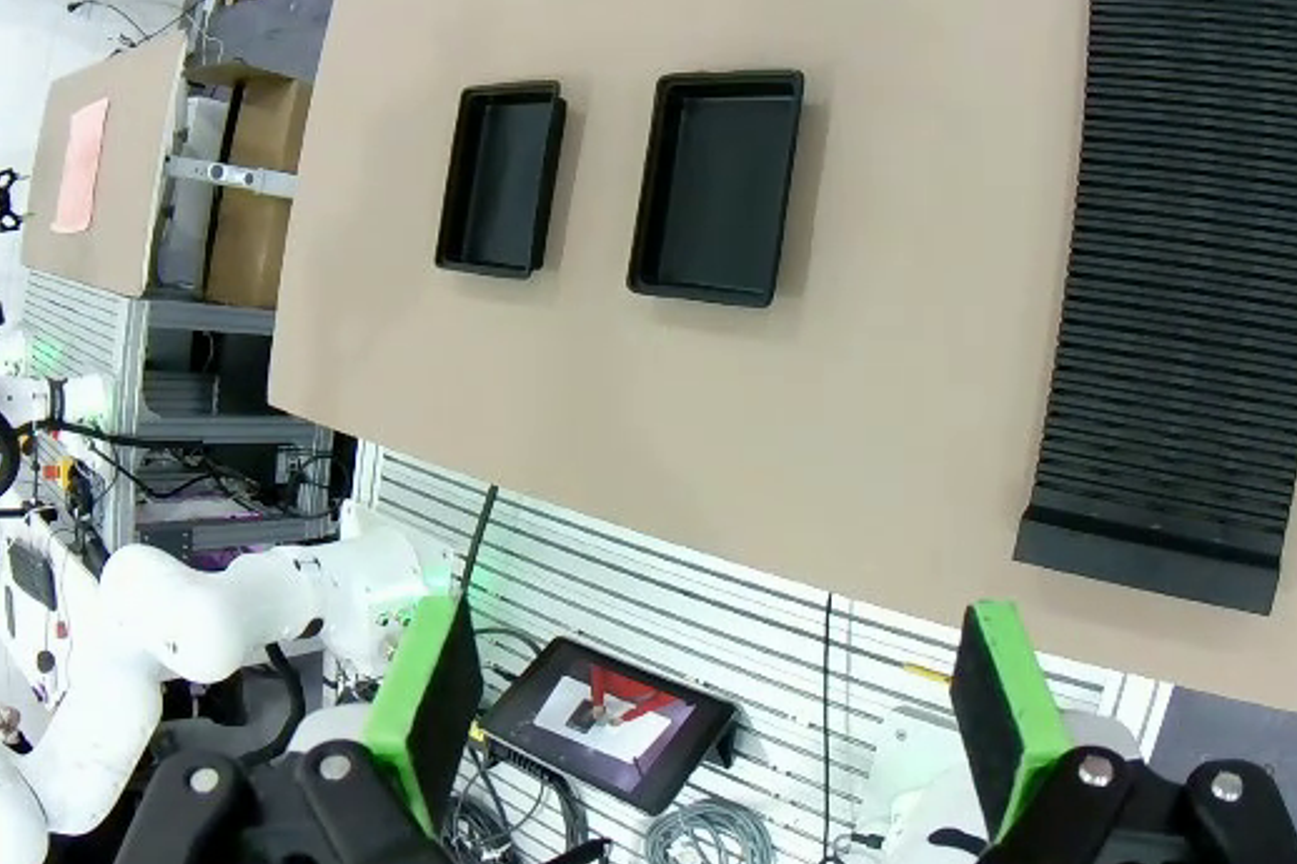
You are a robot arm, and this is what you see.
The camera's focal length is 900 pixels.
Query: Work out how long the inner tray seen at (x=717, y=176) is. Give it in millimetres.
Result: 190
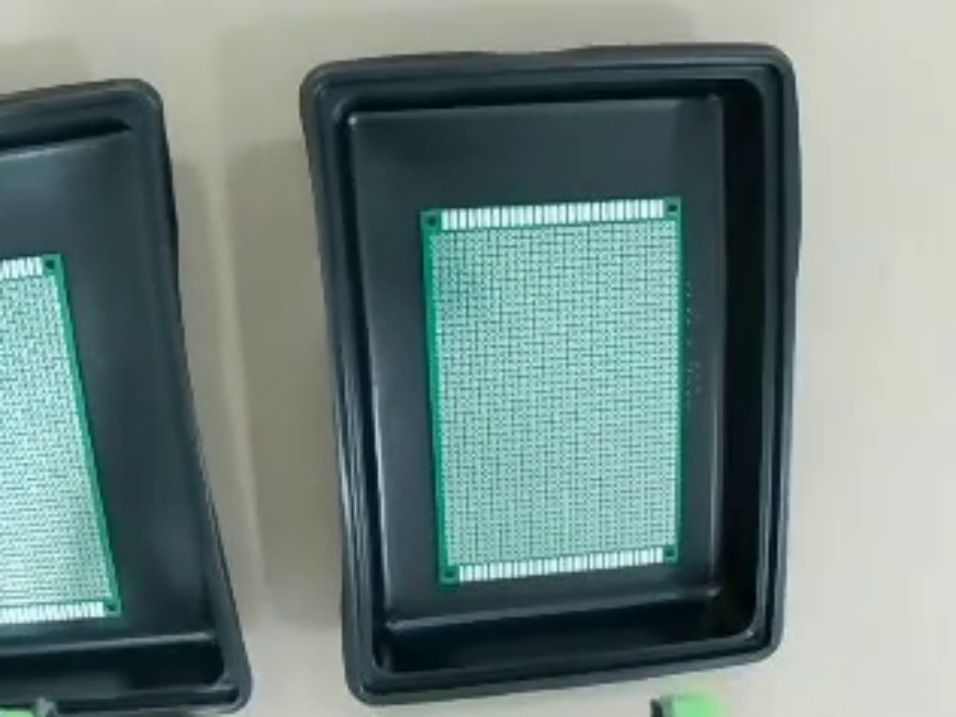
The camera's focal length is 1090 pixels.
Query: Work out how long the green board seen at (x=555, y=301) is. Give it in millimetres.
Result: 118
